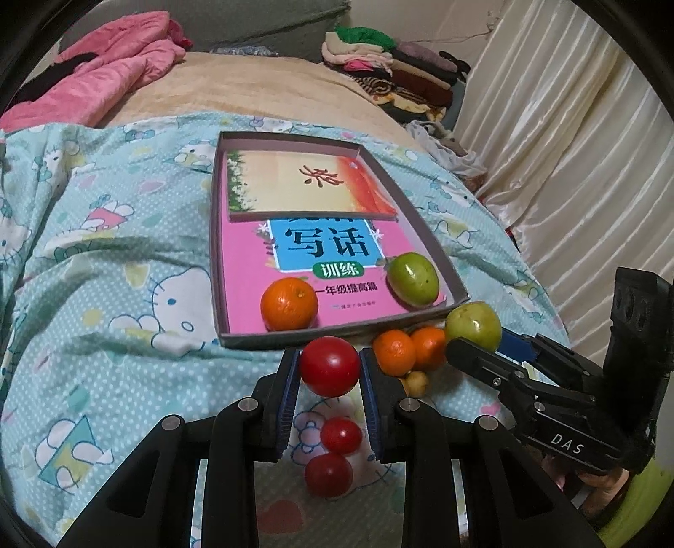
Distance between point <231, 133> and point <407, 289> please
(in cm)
30.6
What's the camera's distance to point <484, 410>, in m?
0.203
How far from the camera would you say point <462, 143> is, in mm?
1434
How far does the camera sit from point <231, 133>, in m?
0.295
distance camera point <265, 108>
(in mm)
449
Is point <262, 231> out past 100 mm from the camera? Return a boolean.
true
